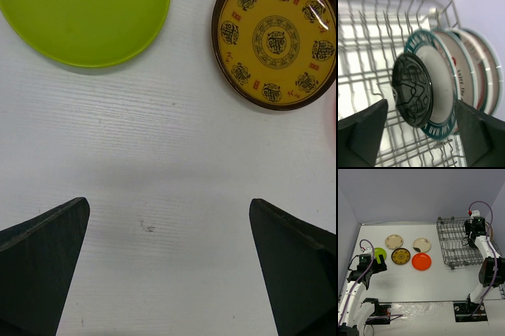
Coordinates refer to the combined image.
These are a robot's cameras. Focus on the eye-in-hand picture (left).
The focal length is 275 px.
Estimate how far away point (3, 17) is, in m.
0.24
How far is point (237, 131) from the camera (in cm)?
29.1
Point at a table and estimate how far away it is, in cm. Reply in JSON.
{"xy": [168, 140], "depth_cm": 27.8}
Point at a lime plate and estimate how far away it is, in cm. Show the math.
Location: (84, 28)
Edge pixels: (17, 33), (157, 33)
Span in pixels = 157 - 17 = 140 px
Real span: about 12.1 cm
Depth = focal length * real span / span in pixels = 275 * 12.1 / 140 = 23.8 cm
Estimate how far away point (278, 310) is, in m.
0.11
